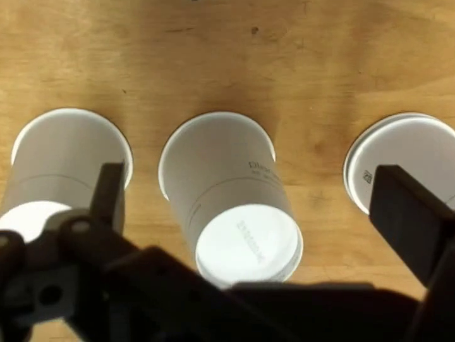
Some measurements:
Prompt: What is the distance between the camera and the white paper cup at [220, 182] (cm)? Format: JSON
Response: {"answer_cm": 26.8}

